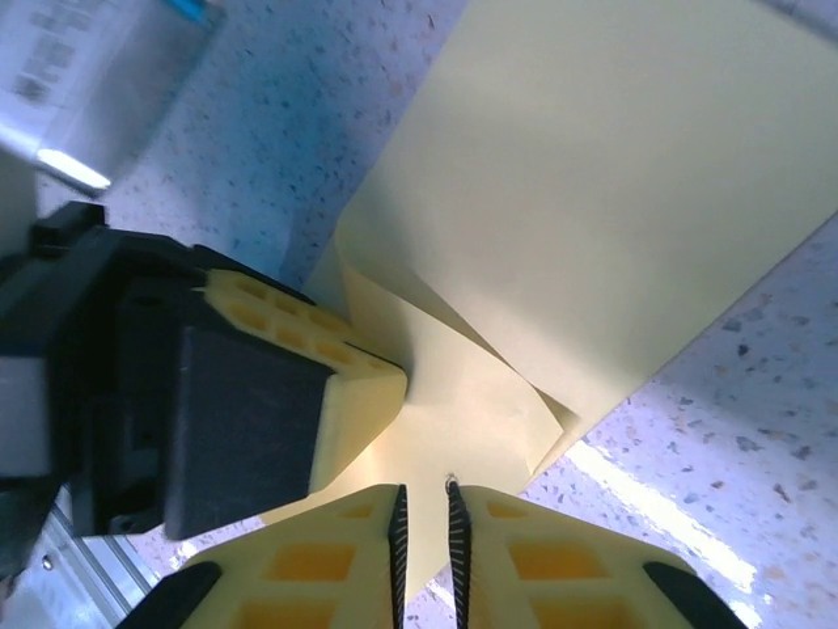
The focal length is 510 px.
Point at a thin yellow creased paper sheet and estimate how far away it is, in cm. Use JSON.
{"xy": [597, 167], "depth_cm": 11.9}
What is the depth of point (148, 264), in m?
0.124
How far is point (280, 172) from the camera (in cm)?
17.1
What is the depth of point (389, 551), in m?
0.068
